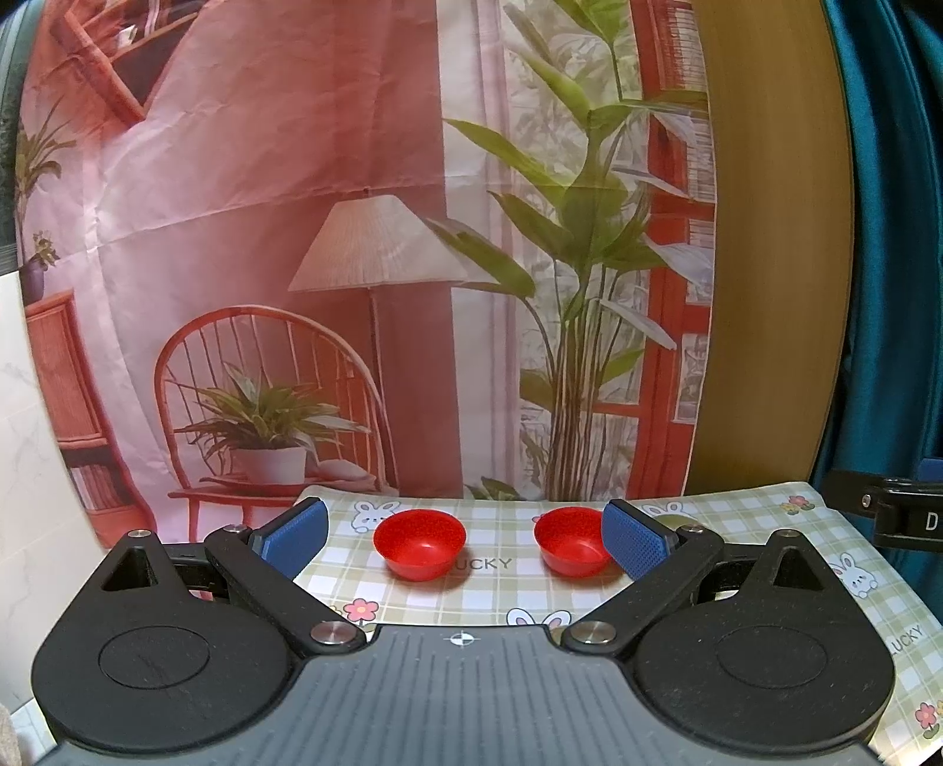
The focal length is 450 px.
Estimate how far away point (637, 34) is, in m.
0.443
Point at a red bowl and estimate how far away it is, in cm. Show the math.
Position in the image: (420, 544)
Endpoints: (374, 545), (463, 545)
Apparent span = 463 - 374 = 89 px
Physical span ≈ 11.6 cm
Distance = focal length * physical span / apparent span = 450 * 11.6 / 89 = 58.7 cm
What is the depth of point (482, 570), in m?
0.557
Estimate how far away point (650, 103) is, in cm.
48.7
